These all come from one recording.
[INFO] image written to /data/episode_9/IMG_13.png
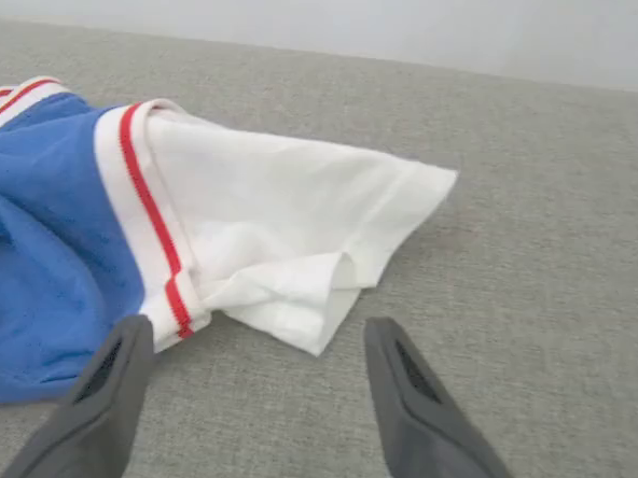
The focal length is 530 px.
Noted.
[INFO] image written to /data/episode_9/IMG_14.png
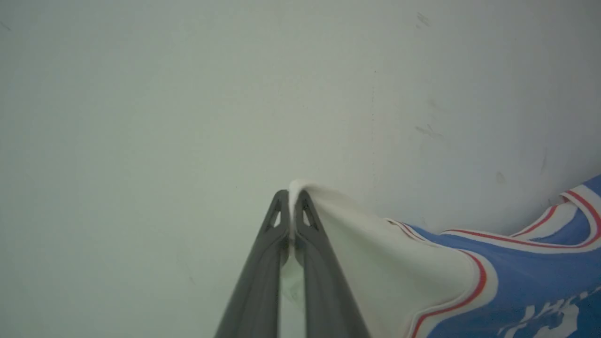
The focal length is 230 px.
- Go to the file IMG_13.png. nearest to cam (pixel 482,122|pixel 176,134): pixel 176,134
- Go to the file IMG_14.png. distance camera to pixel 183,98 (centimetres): 18.8
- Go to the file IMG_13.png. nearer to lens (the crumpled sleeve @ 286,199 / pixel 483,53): crumpled sleeve @ 286,199
